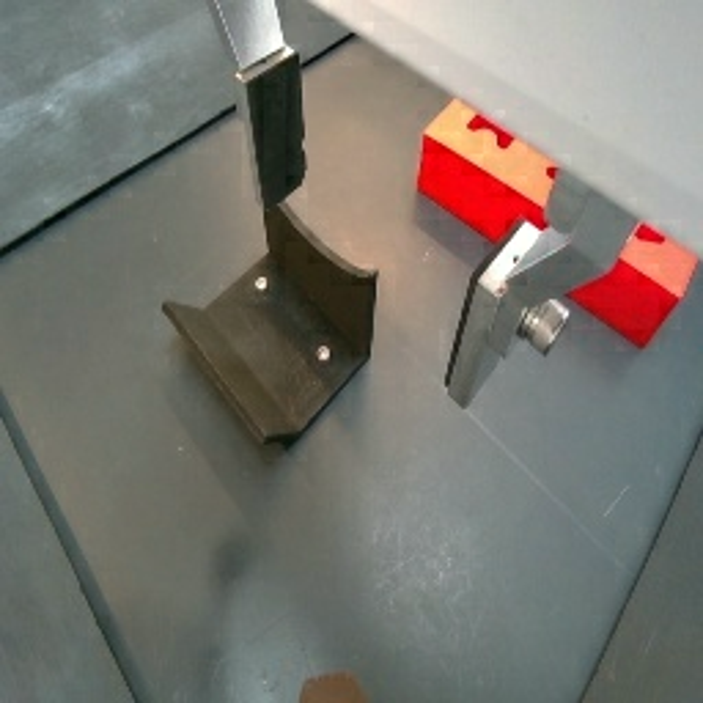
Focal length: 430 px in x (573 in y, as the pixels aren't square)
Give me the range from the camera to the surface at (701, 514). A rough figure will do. About 27 cm.
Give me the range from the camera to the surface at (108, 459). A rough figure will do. About 30 cm.
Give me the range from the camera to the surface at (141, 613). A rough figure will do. About 26 cm.
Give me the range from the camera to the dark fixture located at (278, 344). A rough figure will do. About 34 cm.
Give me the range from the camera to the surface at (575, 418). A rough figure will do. About 32 cm.
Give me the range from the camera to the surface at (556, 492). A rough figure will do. About 30 cm.
